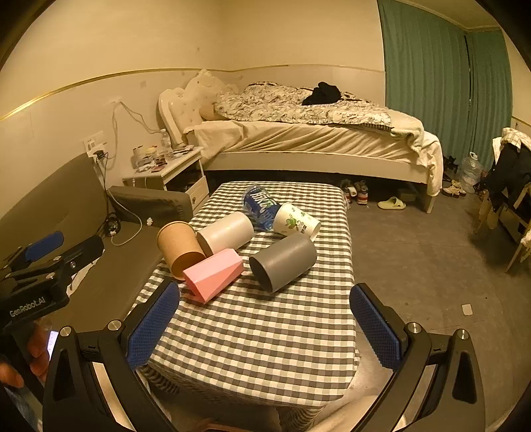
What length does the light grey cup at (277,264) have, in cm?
About 11.6 cm.
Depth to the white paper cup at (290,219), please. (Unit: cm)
About 40.2 cm.
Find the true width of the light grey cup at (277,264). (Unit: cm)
About 6.6 cm.
